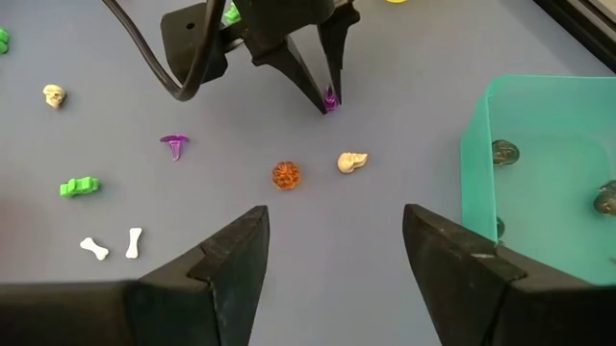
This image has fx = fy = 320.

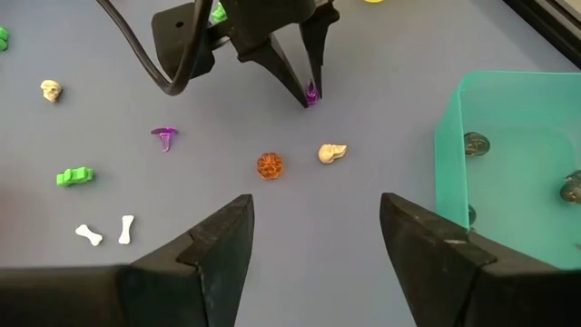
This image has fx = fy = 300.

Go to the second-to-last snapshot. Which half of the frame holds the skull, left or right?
left
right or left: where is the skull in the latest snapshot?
left
